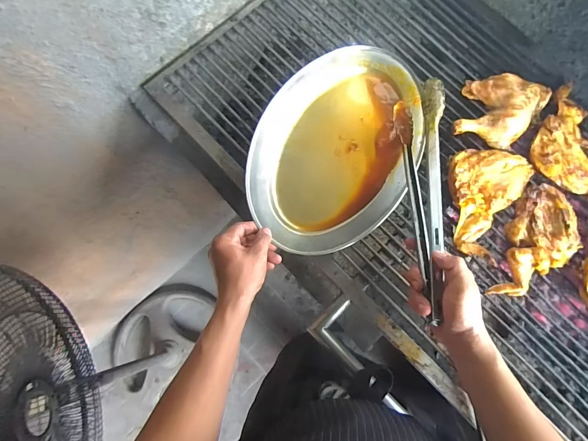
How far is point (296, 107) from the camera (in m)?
0.546
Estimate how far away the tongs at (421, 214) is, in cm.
48.3
